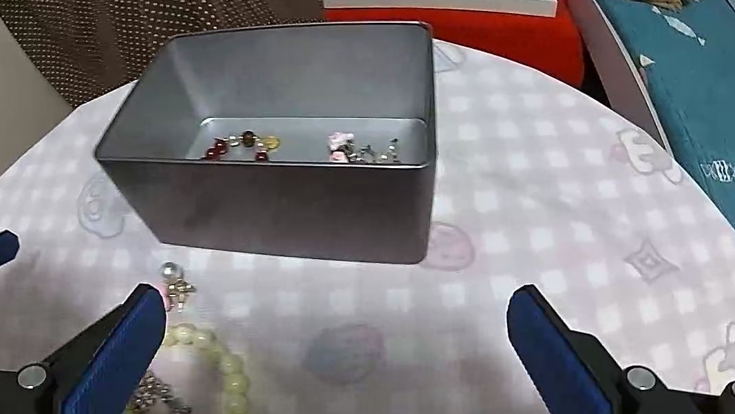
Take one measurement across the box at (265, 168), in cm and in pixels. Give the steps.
Real size ≈ 11.4 cm
Edge pixels: (262, 254), (270, 27)
Size in the image = √((270 − 262)² + (254 − 27)²) = 227 px
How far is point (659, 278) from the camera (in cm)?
16.0
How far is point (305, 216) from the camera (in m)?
0.17
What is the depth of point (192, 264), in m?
0.20
